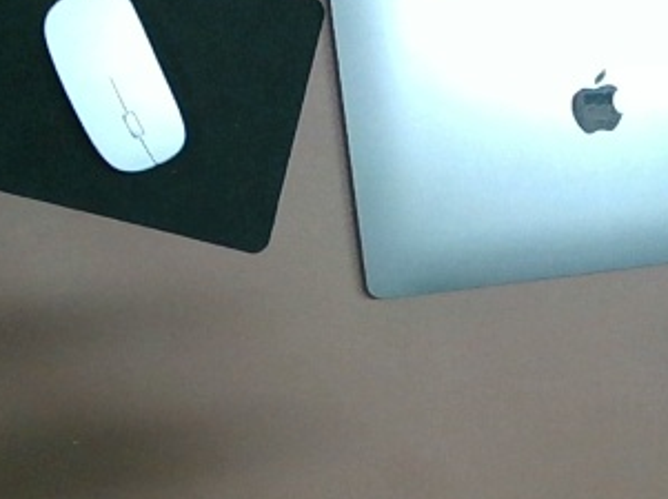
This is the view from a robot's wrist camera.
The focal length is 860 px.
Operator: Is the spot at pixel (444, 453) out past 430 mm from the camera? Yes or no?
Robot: yes
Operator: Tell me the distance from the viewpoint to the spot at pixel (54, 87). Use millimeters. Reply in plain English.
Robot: The picture puts the spot at pixel (54, 87) at a depth of 525 mm.
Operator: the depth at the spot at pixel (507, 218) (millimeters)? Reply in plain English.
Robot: The z-distance from the camera to the spot at pixel (507, 218) is 534 mm.
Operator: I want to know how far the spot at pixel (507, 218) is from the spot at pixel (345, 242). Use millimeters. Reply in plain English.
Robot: distance from the spot at pixel (507, 218) to the spot at pixel (345, 242) is roughly 102 mm
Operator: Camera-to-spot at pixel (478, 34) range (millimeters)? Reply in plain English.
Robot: The estimated depth of the spot at pixel (478, 34) from the camera is 517 mm.
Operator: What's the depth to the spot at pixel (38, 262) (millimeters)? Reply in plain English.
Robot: The depth of the spot at pixel (38, 262) is 543 mm.
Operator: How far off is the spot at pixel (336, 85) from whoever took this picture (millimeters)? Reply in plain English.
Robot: The spot at pixel (336, 85) has a depth from the camera of 527 mm.
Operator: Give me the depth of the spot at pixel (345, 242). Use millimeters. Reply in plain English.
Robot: The spot at pixel (345, 242) lies at roughly 542 mm from the camera.
